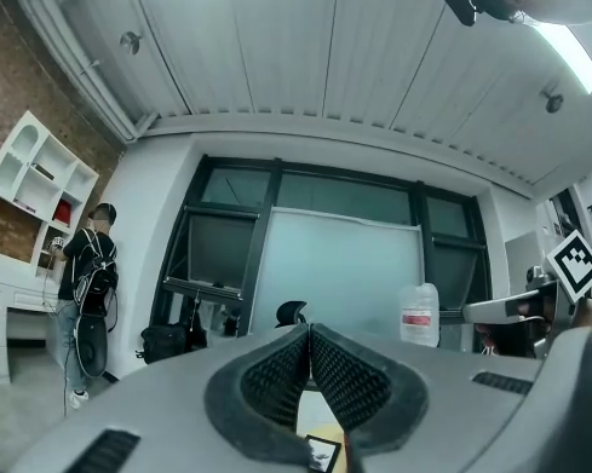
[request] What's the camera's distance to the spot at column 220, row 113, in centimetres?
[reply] 173.8 cm
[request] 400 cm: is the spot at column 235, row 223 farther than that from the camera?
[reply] no
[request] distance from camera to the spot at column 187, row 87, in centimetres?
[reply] 140.7 cm
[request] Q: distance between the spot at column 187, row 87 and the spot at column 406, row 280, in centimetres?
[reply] 295.0 cm
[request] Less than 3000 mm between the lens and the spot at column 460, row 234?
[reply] yes
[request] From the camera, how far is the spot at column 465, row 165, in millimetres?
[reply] 1594 mm
